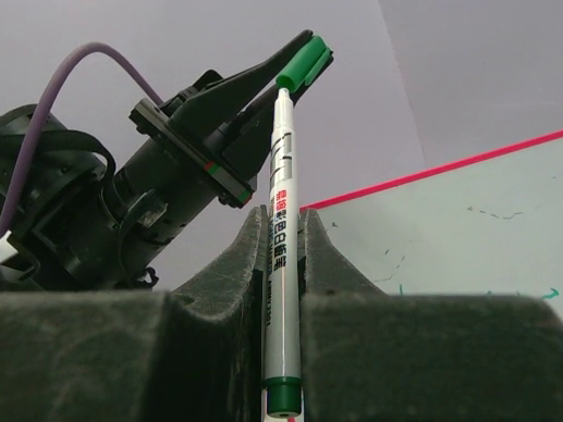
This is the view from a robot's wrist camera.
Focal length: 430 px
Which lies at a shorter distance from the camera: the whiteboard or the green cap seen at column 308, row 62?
the green cap

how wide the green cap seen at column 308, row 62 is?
14 millimeters

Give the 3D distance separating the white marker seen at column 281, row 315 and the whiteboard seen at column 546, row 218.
303 millimeters

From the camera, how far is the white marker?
101 millimeters

